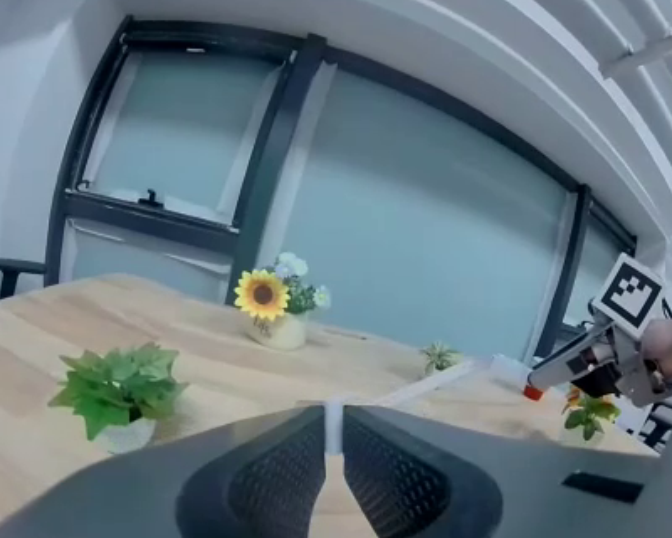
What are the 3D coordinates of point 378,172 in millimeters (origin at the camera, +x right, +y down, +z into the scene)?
(181, -411, 1032)

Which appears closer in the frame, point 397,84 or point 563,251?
point 397,84

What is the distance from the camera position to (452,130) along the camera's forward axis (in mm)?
1048

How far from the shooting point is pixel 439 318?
1149 millimetres

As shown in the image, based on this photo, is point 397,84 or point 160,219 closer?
point 160,219

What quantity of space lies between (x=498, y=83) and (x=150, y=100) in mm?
1456

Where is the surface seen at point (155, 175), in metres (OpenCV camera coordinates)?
(-0.763, -0.402, 0.913)

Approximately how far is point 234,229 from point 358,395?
763mm

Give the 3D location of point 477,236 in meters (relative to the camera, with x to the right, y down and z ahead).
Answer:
(0.685, -0.163, 1.126)

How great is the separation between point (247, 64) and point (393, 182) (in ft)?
2.658

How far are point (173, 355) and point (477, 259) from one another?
4.159 feet

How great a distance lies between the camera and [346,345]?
60.8 centimetres

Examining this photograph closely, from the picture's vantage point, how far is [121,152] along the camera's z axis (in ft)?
2.863

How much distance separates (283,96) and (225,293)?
2.653 feet

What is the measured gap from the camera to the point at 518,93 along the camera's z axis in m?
0.778

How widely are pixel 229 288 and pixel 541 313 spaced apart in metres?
1.647

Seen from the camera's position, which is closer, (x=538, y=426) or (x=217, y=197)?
(x=538, y=426)

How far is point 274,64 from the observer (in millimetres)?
898

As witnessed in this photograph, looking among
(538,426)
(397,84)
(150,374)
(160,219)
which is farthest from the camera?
(397,84)

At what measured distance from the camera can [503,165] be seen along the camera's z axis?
3.624 ft

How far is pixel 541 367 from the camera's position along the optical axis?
0.246 m

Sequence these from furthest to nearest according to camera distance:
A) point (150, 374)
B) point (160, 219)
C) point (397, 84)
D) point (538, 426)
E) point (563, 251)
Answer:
point (563, 251), point (397, 84), point (160, 219), point (538, 426), point (150, 374)

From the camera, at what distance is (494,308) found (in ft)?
3.904
